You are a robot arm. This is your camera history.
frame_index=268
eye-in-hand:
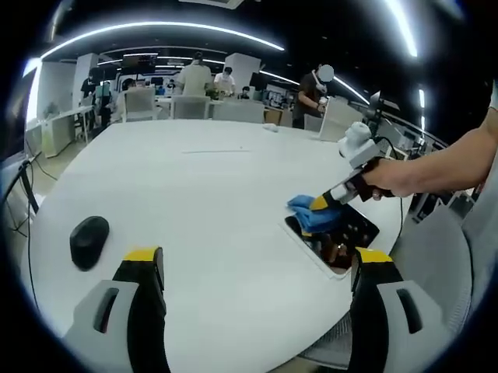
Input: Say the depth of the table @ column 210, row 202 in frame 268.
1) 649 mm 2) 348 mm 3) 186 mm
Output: 2
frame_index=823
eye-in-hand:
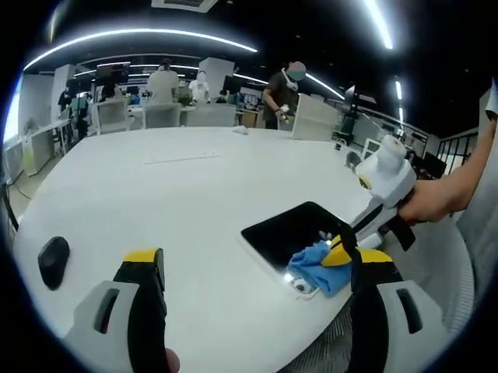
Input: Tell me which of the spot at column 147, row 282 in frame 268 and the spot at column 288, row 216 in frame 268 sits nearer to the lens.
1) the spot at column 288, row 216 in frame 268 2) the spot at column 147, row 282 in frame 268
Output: 2
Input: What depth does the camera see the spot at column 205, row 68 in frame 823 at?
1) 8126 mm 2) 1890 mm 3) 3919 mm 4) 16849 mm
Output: 3
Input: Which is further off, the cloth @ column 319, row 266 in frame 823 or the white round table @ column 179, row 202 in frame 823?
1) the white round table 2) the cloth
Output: 1
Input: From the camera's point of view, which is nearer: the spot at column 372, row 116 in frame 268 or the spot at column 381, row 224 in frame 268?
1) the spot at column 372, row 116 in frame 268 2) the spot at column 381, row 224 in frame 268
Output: 2
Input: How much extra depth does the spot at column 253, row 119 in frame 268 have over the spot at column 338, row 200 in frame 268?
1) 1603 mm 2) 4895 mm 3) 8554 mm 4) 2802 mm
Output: 1
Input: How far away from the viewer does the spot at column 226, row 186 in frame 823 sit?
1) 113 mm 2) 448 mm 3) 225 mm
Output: 2
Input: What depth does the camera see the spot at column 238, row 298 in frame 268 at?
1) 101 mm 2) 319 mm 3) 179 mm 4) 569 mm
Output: 3
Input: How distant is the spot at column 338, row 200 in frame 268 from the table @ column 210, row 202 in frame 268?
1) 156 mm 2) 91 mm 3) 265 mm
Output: 3
